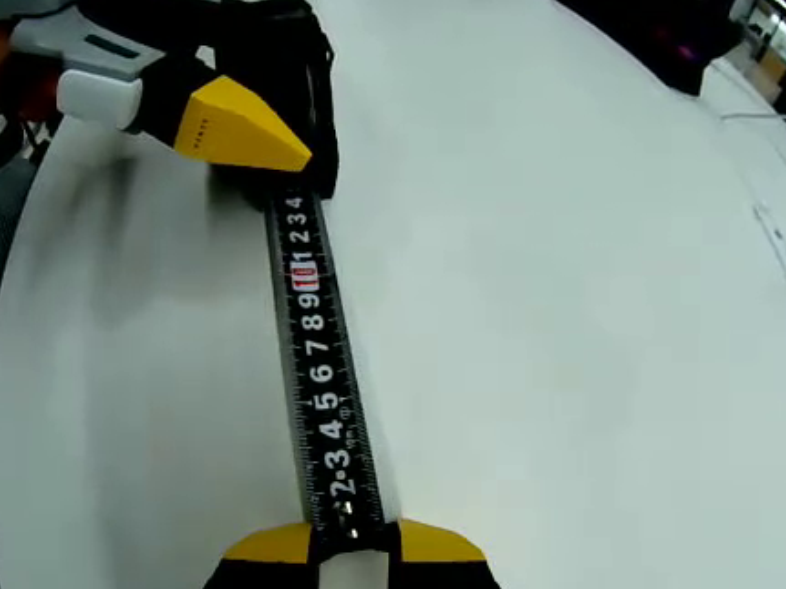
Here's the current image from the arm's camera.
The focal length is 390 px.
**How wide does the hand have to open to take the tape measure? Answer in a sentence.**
I'd say 0.022m.

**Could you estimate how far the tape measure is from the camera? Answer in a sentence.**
I'd say 0.116m.

